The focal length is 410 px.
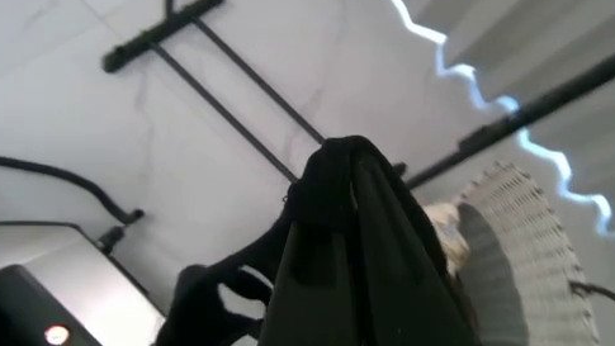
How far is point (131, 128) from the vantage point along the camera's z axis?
980mm

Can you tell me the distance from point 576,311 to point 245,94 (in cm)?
87.4

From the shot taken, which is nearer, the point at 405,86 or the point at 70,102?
the point at 70,102

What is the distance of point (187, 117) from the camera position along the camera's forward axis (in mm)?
1036

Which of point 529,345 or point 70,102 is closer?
point 529,345

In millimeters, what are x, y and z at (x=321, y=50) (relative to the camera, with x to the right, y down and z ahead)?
(41, -370, 1234)

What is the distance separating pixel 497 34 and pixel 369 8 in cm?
40.6

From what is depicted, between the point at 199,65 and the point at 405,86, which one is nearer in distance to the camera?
the point at 199,65

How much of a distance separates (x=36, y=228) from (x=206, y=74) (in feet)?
1.949

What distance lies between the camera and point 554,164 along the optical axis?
138.7 centimetres

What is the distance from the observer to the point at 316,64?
121.3cm

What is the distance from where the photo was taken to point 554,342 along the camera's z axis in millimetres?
735

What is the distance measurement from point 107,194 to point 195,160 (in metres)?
0.214

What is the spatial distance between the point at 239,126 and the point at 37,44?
51.3 centimetres

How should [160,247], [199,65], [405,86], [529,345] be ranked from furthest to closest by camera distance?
[405,86] > [199,65] > [160,247] > [529,345]

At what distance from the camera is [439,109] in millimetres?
1308

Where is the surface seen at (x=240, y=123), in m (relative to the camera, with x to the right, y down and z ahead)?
(-0.177, -0.130, 1.079)

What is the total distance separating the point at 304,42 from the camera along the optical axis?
1225 mm

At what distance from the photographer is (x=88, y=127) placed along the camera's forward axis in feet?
3.108

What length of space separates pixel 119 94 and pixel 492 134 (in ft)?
2.751

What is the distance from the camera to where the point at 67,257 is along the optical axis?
2.089 ft

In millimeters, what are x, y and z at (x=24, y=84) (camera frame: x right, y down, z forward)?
(-651, -204, 930)

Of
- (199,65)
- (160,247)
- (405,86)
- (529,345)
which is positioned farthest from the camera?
(405,86)
